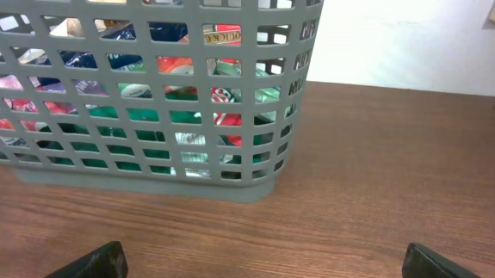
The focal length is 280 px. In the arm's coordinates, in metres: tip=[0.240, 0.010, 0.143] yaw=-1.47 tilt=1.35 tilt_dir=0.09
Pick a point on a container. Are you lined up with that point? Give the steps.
Container: pixel (156, 95)
Going straight down, the gripper lands: below the picture
Offset right in the picture ≈ -0.085 m
Offset up in the picture ≈ 0.145 m
Picture right, in the arm's axes = (cos(yaw), sin(yaw)) = (cos(-1.47), sin(-1.47)) = (0.101, -0.995)
Picture up, in the arm's axes = (-sin(yaw), cos(yaw)) = (0.995, 0.101)
Move = offset right * picture right + offset up * picture up = -0.085 * (0.101, -0.995) + 0.145 * (0.995, 0.101) = (0.136, 0.099) m
Target = tip + move = (0.240, 0.010) + (0.136, 0.099) = (0.376, 0.109) m
Length of the move = sqrt(0.136^2 + 0.099^2) = 0.168 m
Lined up (within 0.02 m)? 0.168 >= 0.02, so no
